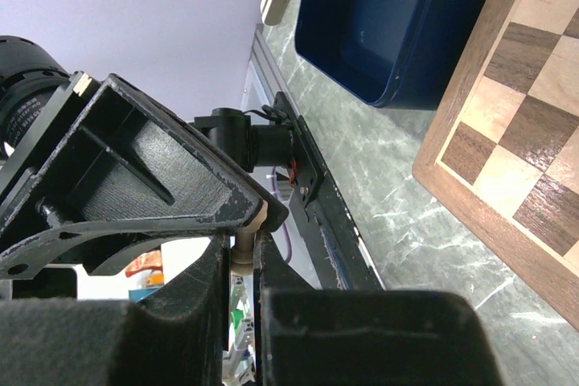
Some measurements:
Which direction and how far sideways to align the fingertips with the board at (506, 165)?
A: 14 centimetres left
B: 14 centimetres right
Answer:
B
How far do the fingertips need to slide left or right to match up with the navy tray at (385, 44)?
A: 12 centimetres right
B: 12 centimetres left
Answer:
A
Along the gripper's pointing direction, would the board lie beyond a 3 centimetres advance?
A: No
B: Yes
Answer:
B
